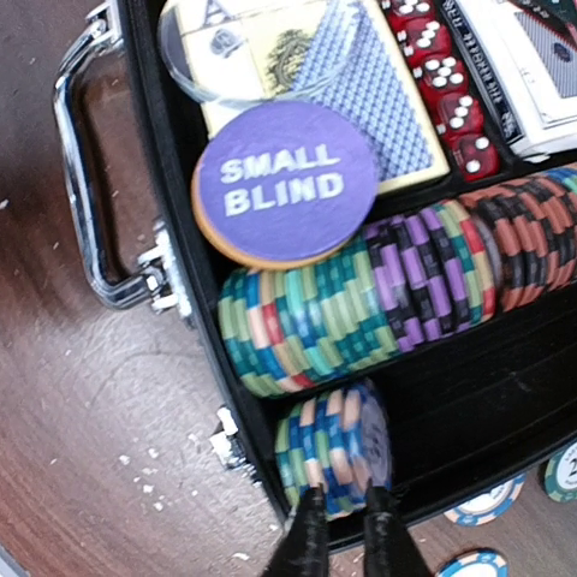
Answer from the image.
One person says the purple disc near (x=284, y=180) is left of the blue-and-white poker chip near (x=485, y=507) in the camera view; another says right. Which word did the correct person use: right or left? left
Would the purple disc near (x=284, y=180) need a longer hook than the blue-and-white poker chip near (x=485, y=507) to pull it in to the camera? no
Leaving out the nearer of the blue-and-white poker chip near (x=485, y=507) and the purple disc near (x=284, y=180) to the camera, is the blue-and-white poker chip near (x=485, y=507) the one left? yes
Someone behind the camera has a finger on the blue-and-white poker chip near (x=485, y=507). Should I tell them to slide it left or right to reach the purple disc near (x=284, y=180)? left
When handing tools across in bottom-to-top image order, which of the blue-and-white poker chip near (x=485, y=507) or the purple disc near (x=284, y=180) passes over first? the blue-and-white poker chip
